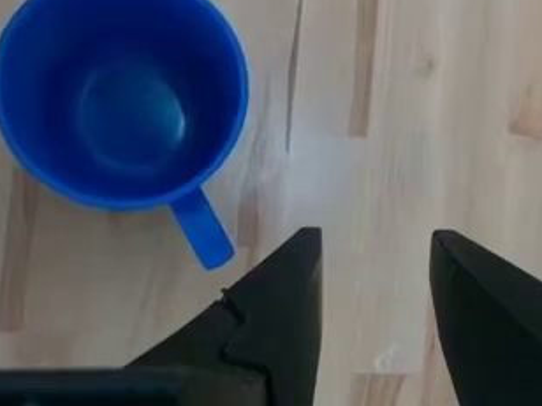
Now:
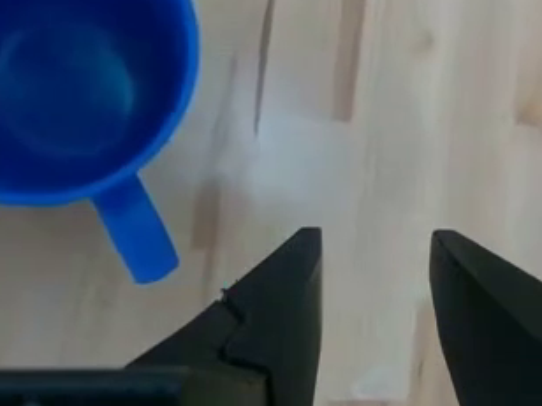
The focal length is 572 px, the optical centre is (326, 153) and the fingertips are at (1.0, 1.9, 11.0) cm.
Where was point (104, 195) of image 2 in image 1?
[177, 203]
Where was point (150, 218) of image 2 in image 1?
[211, 220]
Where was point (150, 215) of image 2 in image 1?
[211, 217]
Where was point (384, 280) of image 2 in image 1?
[397, 272]
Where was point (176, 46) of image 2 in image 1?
[229, 88]
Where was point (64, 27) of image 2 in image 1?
[131, 67]
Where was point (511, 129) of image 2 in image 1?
[505, 138]
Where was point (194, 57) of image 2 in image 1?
[244, 97]
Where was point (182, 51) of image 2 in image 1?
[234, 93]
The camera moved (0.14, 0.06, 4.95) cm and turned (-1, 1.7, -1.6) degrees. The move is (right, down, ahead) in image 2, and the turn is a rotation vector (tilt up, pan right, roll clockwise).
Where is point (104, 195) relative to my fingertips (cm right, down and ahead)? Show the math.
Match in image 1: (177, 203)
Lens distortion: small
Corrected for the turn = (177, 203) rotated by (1, -1.7, 1.6) degrees = (158, 189)
Parallax in x = 158 − 104 = 54 px
Pixels from centre = 158 − 326 = -168 px
Depth = (focal length × move right − pixels from centre × move ahead) ÷ parallax = (572 × 0.14 − (-168) × 4.95) ÷ 54 = (80.08 − (-831.6)) ÷ 54 = 911.68 ÷ 54 = 16.9 cm
Right of the camera = (x − centre x) × depth ÷ focal length = (104 − 326) × 16.9 ÷ 572 = -6.6 cm
Down from the camera = (y − centre y) × depth ÷ focal length = (195 − 153) × 16.9 ÷ 572 = 1.2 cm
From the fingertips = (right, down, depth) − fingertips = (-6.6, 1.2, 16.9) − (1.0, 1.9, 11.0) = (-7.6, -0.7, 5.9) cm
If I closed now, would that point be between the fingertips? no
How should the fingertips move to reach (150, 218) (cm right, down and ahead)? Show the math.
Match in image 1: (211, 220)
Lens distortion: small
Corrected for the turn = (211, 220) rotated by (1, -1.7, 1.6) degrees = (192, 207)
Parallax in x = 192 − 150 = 42 px
Pixels from centre = 192 − 326 = -134 px
Depth = (focal length × move right − pixels from centre × move ahead) ÷ parallax = (572 × 0.14 − (-134) × 4.95) ÷ 42 = (80.08 − (-663.3)) ÷ 42 = 743.38 ÷ 42 = 17.7 cm
Right of the camera = (x − centre x) × depth ÷ focal length = (150 − 326) × 17.7 ÷ 572 = -5.4 cm
Down from the camera = (y − centre y) × depth ÷ focal length = (218 − 153) × 17.7 ÷ 572 = 2.0 cm
From the fingertips = (right, down, depth) − fingertips = (-5.4, 2.0, 17.7) − (1.0, 1.9, 11.0) = (-6.4, 0.1, 6.7) cm
If I closed now, would that point be between the fingertips? no
